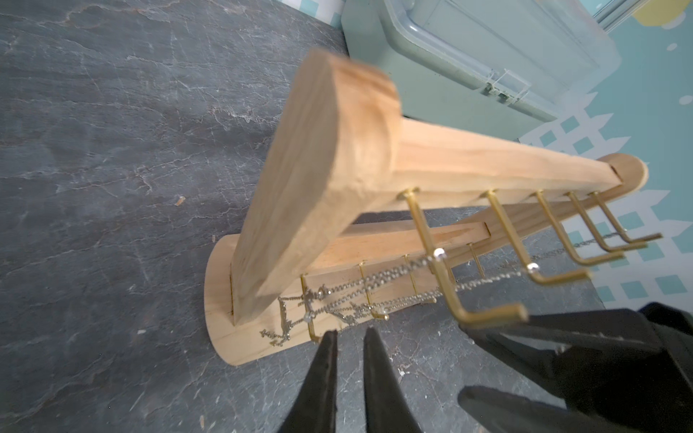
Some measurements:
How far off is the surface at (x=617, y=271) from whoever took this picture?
Around 0.517 metres.

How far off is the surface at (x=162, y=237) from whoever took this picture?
Around 0.181 metres.

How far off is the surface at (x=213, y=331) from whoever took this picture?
Around 0.164 metres.

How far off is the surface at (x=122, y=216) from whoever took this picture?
Around 0.175 metres.

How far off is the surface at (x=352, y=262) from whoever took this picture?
Around 0.146 metres.

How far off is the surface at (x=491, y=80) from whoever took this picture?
Around 0.346 metres.

